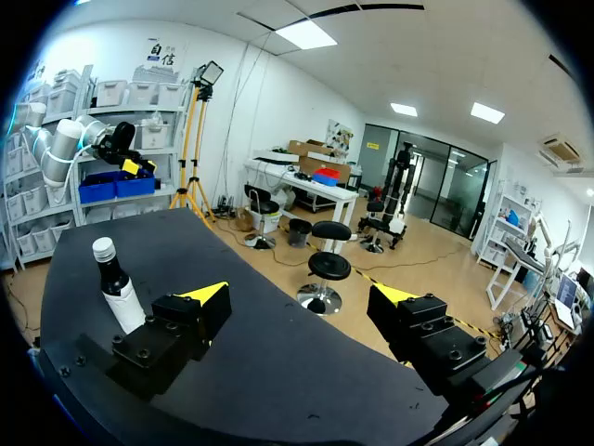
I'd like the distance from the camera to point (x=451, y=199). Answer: About 3.73 meters
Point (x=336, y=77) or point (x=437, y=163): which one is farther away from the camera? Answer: Point (x=437, y=163)
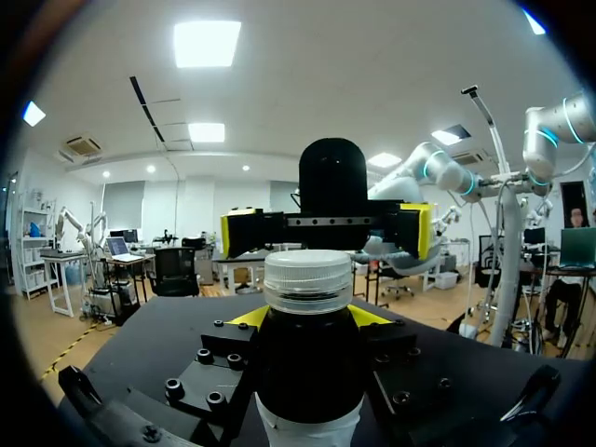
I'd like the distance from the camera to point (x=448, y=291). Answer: About 2.74 meters
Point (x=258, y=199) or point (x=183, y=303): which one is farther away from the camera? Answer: Point (x=258, y=199)
